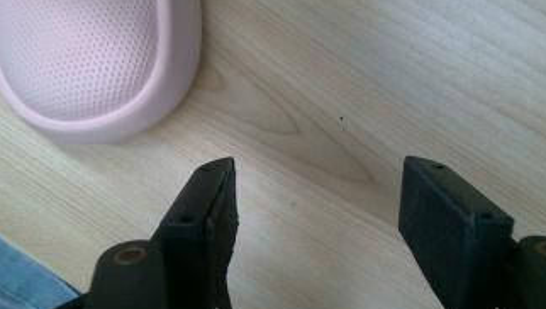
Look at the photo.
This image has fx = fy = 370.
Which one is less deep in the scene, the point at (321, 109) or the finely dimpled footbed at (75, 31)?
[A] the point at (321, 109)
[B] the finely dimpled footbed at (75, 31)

B

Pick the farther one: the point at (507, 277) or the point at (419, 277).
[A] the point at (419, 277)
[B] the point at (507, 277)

A

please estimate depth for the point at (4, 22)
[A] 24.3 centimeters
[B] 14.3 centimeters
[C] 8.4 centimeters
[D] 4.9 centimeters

B

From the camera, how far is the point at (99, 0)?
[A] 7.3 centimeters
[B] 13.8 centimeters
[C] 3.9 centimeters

B

